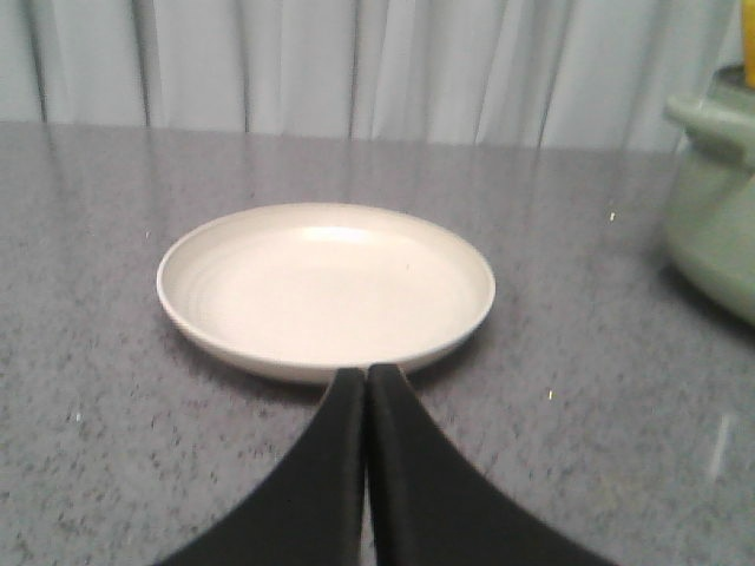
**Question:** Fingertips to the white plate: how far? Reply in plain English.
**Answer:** Roughly 25.1 cm.

